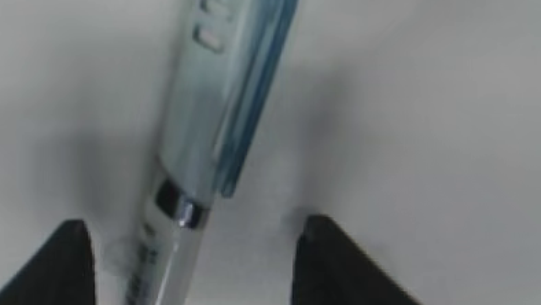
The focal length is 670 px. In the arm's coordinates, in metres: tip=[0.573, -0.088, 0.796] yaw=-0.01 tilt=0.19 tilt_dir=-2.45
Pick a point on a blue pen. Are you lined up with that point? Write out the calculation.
Blue pen: at (206, 124)
Going straight down, the gripper lands at: (188, 237)
Offset right in the picture ≈ 0.003 m
Offset up in the picture ≈ 0.025 m
Picture right, in the arm's axes = (cos(yaw), sin(yaw)) = (cos(-0.01), sin(-0.01)) = (1.000, -0.010)
Picture up, in the arm's axes = (-sin(yaw), cos(yaw)) = (0.010, 1.000)
Move = offset right × picture right + offset up × picture up = 0.003 × (1.000, -0.010) + 0.025 × (0.010, 1.000) = (0.003, 0.025) m
Target = tip + move = (0.573, -0.088) + (0.003, 0.025) = (0.576, -0.063) m
Length of the move = √(0.003² + 0.025²) = 0.025 m
Lined up (within 0.02 m)? 0.025 ≥ 0.02, so no
